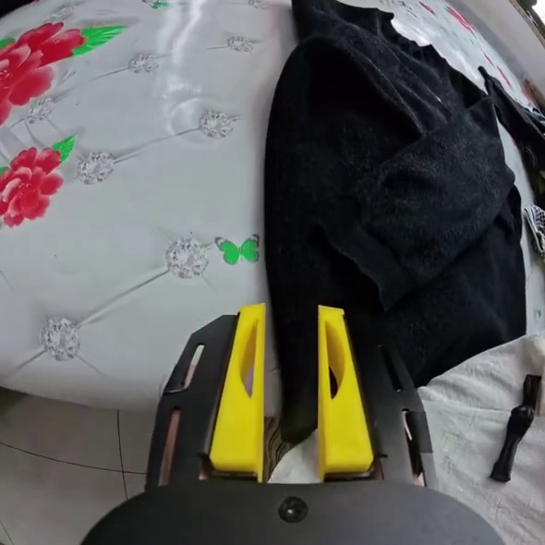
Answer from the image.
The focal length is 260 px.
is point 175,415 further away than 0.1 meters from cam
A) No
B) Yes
A)

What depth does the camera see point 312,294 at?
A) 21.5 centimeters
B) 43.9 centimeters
A)

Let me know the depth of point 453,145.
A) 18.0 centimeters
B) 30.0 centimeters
B)

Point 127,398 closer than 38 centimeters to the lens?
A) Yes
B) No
A)

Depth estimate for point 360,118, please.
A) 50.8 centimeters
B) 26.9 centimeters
B)

